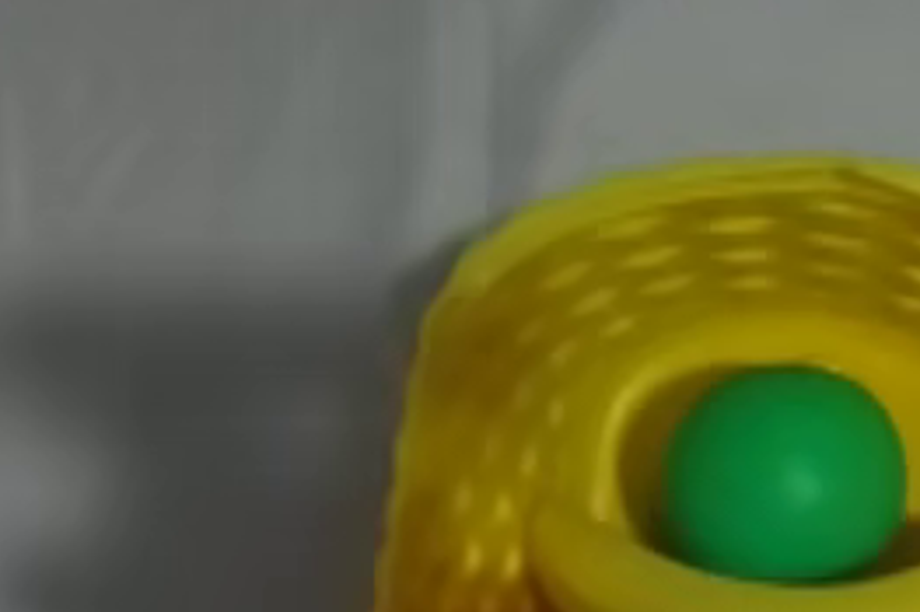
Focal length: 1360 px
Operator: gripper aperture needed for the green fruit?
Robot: 0.064 metres
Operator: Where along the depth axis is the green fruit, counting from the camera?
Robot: 0.348 metres
